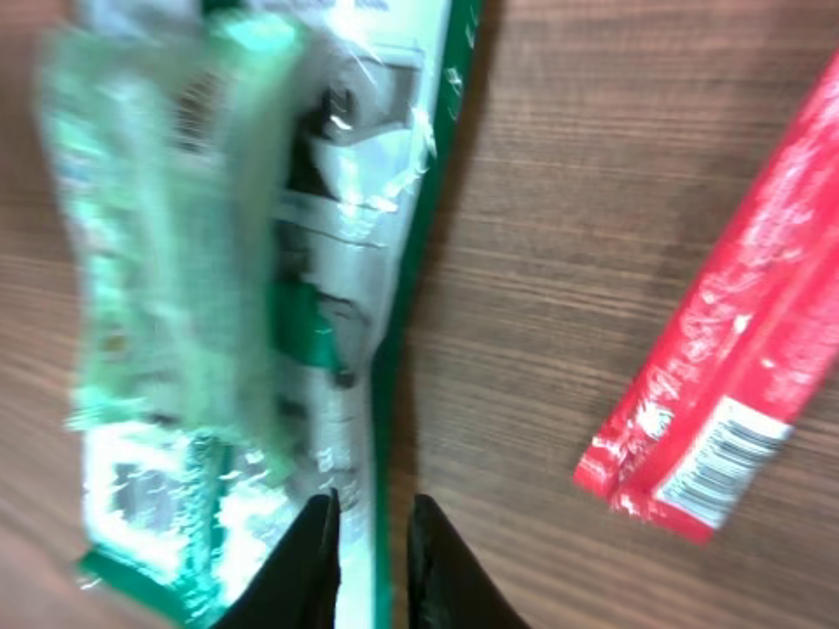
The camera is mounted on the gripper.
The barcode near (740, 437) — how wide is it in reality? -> about 15 millimeters
